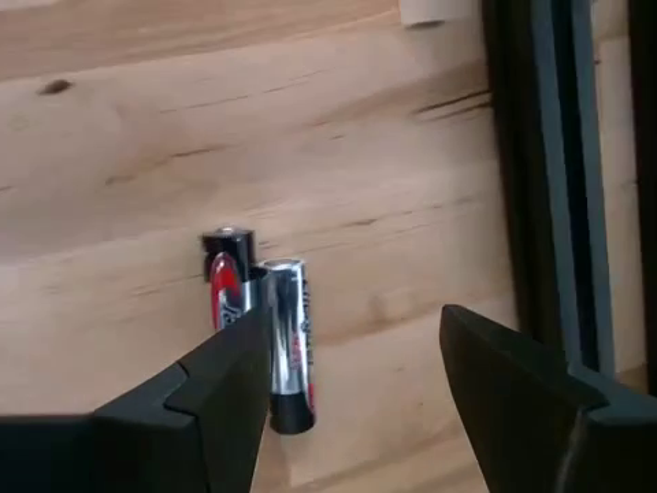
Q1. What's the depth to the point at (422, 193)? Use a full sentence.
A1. The point at (422, 193) sits 5.5 inches from the camera.

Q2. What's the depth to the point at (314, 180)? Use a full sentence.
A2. The point at (314, 180) sits 5.2 inches from the camera.

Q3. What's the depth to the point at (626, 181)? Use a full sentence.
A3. The point at (626, 181) sits 6.1 inches from the camera.

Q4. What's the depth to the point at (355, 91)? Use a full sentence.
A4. The point at (355, 91) sits 5.1 inches from the camera.

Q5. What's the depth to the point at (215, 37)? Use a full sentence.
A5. The point at (215, 37) sits 4.7 inches from the camera.

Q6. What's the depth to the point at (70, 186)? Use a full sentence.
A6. The point at (70, 186) sits 4.6 inches from the camera.

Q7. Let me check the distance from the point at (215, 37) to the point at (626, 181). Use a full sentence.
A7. In the real scene, the point at (215, 37) and the point at (626, 181) are separated by 5.6 inches, point to point.

